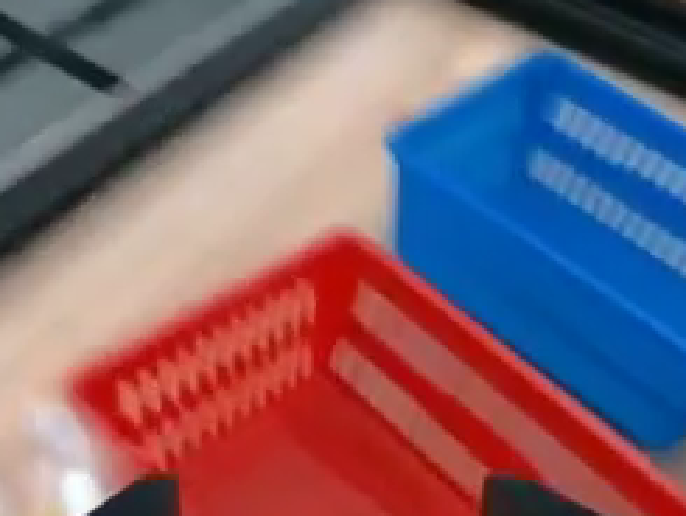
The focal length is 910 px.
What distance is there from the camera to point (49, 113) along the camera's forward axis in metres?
1.85

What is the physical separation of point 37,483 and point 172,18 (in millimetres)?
2145

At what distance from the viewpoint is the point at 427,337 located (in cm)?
28.6

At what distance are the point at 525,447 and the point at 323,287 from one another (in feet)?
0.26

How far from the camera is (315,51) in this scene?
485mm

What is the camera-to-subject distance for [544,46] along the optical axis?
1.756 ft

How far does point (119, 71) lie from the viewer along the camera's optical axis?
79.29 inches

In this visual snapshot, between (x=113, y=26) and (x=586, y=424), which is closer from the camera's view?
(x=586, y=424)

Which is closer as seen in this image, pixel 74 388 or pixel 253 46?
pixel 74 388

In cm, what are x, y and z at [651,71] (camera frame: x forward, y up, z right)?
(52.6, 9.9, 16.5)

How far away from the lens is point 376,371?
0.989 feet

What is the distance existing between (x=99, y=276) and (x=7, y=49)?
1823mm

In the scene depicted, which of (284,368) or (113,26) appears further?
(113,26)

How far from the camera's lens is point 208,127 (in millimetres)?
420

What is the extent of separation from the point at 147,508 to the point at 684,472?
0.28 meters

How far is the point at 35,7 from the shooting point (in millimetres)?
2136

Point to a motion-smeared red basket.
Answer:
[471, 508]

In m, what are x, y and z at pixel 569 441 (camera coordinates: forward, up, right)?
(0.263, -0.053, 0.064)
